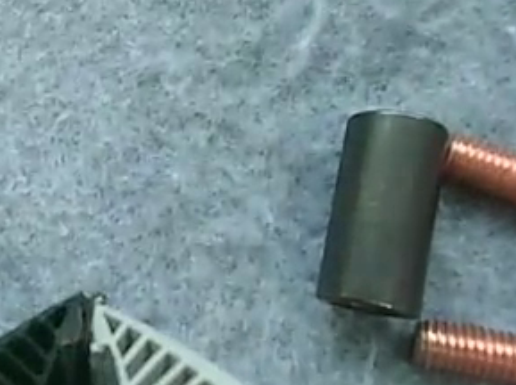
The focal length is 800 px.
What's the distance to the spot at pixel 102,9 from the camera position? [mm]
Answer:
166mm
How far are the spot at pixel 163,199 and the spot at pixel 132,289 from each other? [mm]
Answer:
19mm
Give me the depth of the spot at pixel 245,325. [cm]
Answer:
15.2cm
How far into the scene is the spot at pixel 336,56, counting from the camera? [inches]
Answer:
6.4in
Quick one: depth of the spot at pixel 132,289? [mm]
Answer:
154mm
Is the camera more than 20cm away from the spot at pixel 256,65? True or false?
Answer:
false
